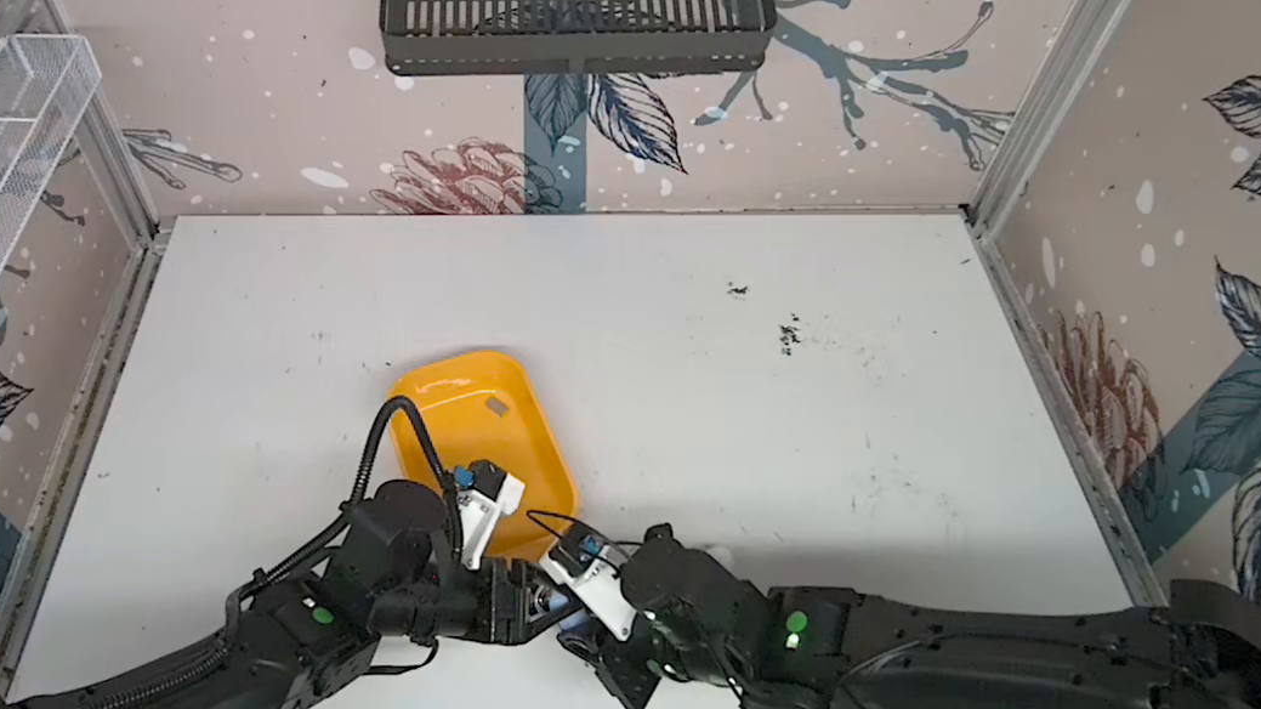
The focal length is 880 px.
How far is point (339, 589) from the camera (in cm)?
66.0
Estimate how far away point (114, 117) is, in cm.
114.3
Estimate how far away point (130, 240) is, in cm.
126.6
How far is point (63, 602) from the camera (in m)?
0.91
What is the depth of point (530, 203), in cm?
126.3
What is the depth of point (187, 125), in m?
1.17
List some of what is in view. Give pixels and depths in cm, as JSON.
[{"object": "black hanging wire basket", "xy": [573, 9], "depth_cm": 105.8}]
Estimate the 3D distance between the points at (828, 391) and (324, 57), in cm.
73.7
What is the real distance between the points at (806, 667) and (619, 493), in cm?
38.2
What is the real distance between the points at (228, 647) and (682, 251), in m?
0.82
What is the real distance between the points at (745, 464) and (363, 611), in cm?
50.1
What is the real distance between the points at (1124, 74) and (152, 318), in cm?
120.9
